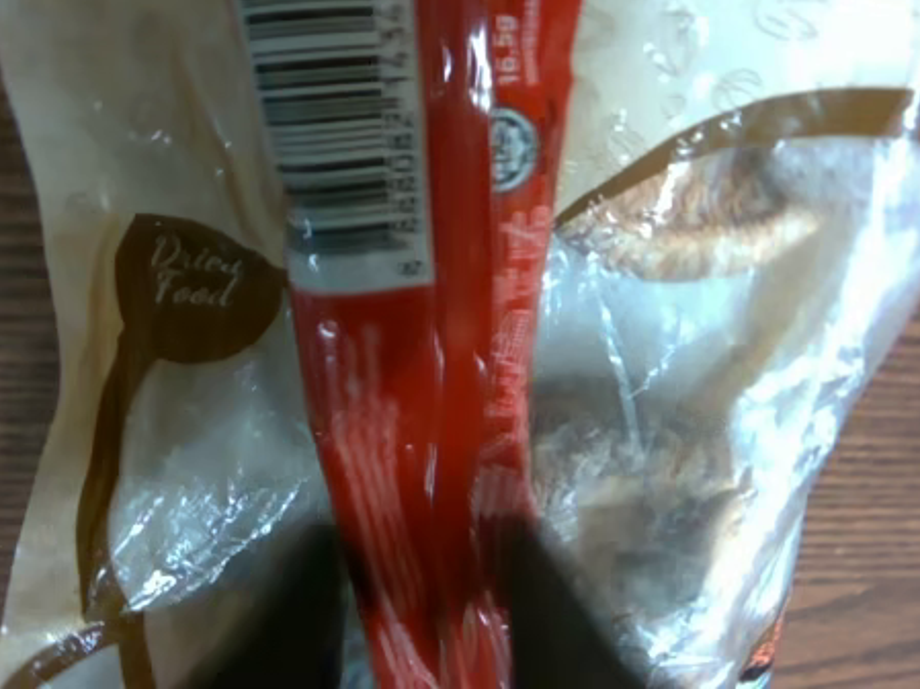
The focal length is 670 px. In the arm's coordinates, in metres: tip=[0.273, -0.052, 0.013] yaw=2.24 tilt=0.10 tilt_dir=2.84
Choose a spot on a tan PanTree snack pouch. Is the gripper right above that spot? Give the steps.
Tan PanTree snack pouch: at (816, 103)
Going straight down, the gripper lands at: (409, 557)
Offset right in the image ≈ 0.061 m
Offset up in the image ≈ 0.061 m
Image right, in the arm's axes = (cos(yaw), sin(yaw)) = (cos(2.24), sin(2.24)) = (-0.620, 0.784)
Image up, in the arm's axes = (-sin(yaw), cos(yaw)) = (-0.784, -0.620)
Move = offset right × image right + offset up × image up = 0.061 × (-0.620, 0.784) + 0.061 × (-0.784, -0.620) = (-0.086, 0.010) m
New position = tip + move = (0.273, -0.052) + (-0.086, 0.010) = (0.187, -0.042) m
Length of the move = √((-0.086)² + 0.010²) = 0.087 m
Lined up (within 0.02 m)? 0.087 ≥ 0.02, so no
